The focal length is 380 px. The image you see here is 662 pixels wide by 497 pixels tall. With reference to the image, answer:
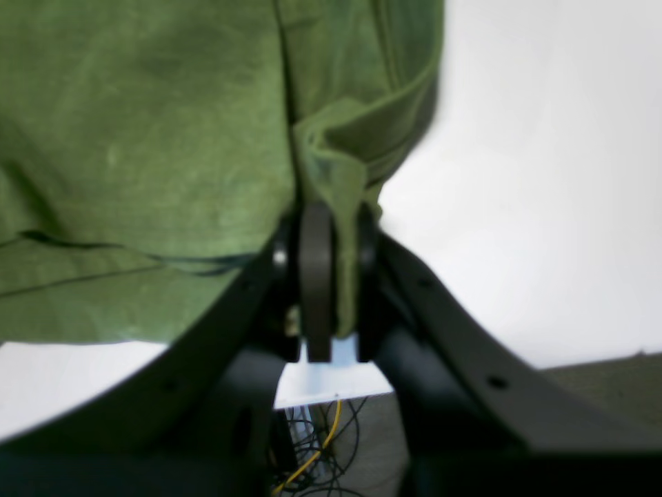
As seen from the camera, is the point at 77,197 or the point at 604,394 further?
the point at 604,394

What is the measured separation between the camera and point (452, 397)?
60 mm

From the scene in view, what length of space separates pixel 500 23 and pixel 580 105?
0.04m

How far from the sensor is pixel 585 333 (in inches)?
5.15

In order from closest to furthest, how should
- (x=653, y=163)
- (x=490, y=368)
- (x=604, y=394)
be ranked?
(x=490, y=368), (x=653, y=163), (x=604, y=394)

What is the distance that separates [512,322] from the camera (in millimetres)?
136

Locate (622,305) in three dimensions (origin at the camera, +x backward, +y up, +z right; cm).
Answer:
(-12.9, -2.0, 10.1)

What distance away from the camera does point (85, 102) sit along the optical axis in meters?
0.16

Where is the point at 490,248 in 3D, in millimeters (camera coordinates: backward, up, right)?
(-137, 0, 59)

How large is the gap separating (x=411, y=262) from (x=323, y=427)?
92.5cm

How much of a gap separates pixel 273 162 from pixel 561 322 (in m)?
0.12

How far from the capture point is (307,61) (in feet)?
0.45

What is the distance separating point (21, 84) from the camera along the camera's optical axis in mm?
173

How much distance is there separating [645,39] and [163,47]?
18.0 cm

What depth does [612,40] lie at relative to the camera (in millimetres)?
128

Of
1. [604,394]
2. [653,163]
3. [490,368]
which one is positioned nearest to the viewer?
[490,368]

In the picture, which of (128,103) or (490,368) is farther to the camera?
(128,103)

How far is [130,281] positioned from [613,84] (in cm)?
19.3

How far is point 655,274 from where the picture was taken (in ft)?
0.41

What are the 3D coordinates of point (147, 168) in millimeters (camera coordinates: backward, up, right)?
(-160, 33, -77)

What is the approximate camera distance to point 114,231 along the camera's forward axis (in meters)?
0.15

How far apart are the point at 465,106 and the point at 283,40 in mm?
73
